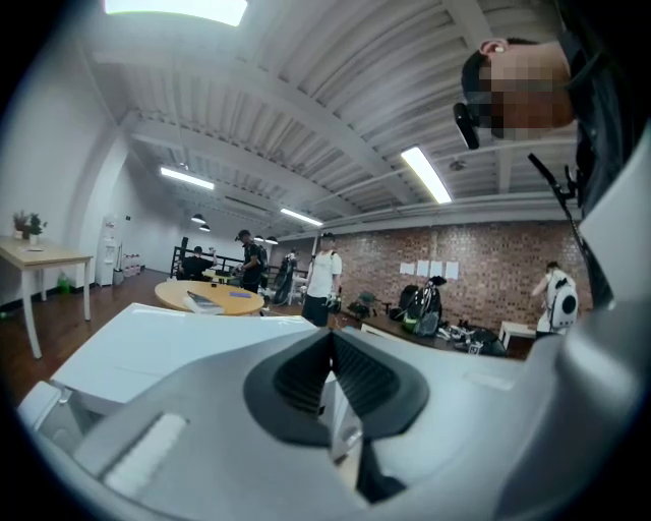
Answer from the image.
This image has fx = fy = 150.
| the spot at pixel (335, 391) range from camera | 0.6 feet. |
| the spot at pixel (262, 214) camera depth | 14.4 feet. |
| estimated depth of the spot at pixel (412, 239) | 9.4 feet. |
| measured depth of the spot at pixel (218, 307) | 2.7 feet. |
| sensor-to-spot at pixel (409, 287) distance | 8.5 feet. |
